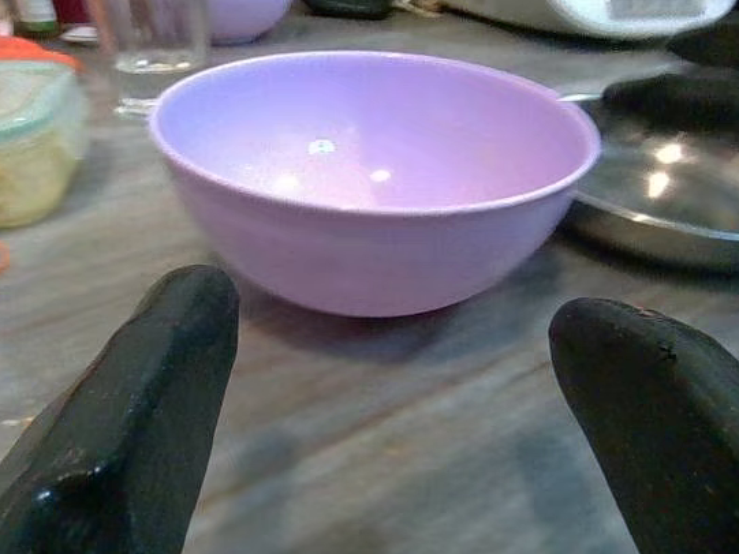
Looking at the purple bowl at pixel (373, 172) and the spot at (114, 40), the one further back is the spot at (114, 40).
Along the camera's viewing axis, the spot at (720, 474) is 0.063m out.
Along the camera's viewing axis, the spot at (590, 23) is 0.520m out.
Between the purple bowl at pixel (373, 172) and the spot at (720, 474), the distance is 0.195m.
The scene depth at the spot at (719, 210) is 0.257m.
In this image, the depth of the spot at (682, 227) is roughly 0.195m.
Looking through the camera, the spot at (312, 261) is about 0.146m away.
